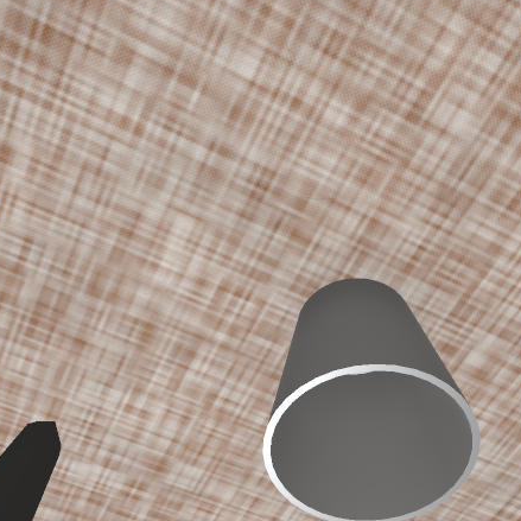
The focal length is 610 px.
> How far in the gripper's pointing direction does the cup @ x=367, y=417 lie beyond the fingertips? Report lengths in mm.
Looks like 148 millimeters.
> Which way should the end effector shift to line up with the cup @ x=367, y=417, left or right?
Right, as far as I can tell.
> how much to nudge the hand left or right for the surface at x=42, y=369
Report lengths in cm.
Something like 15.4 centimeters to the left.
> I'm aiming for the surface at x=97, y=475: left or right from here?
Left, no doubt.
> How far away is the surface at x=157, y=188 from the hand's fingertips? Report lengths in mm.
It's 201 millimeters.
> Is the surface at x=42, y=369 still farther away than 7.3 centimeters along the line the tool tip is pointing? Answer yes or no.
Yes
